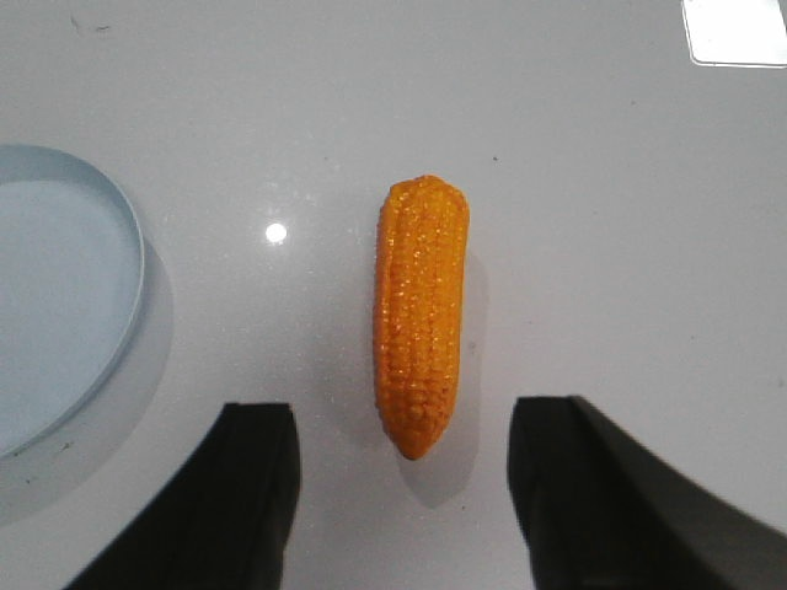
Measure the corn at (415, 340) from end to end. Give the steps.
Actual size ≈ 13.3 cm
Opposite edges: (408, 457), (426, 176)
Apparent size = √((426 − 408)² + (457 − 176)²) = 282 px
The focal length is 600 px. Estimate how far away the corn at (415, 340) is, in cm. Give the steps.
Distance from the camera = focal length × actual size ÷ apparent size = 600 × 13.3 ÷ 282 = 28.3 cm
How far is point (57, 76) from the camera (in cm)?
39.1
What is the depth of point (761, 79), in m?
0.372
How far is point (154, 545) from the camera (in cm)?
7.7
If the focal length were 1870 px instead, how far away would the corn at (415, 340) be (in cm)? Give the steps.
Distance from the camera = focal length × actual size ÷ apparent size = 1870 × 13.3 ÷ 282 = 88.2 cm
